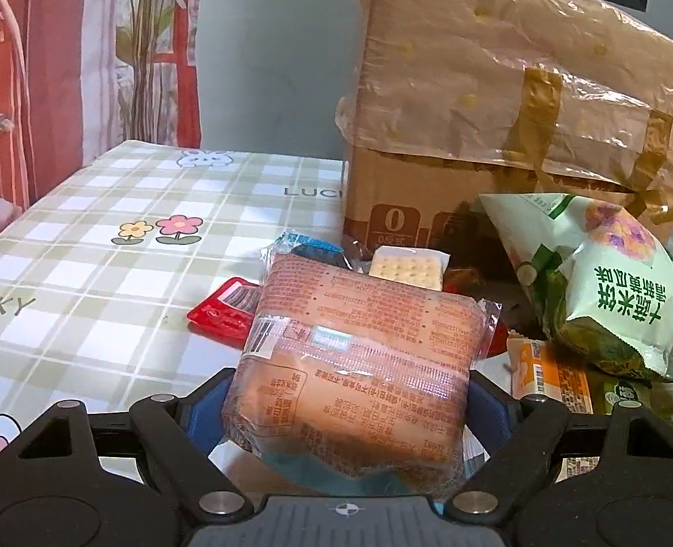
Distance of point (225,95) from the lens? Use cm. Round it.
approximately 116 cm
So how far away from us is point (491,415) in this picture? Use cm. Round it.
approximately 11 cm
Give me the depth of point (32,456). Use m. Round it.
approximately 0.07 m
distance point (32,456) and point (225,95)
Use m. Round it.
approximately 1.25 m
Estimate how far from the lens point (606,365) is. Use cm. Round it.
approximately 19 cm
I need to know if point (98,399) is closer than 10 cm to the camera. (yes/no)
no
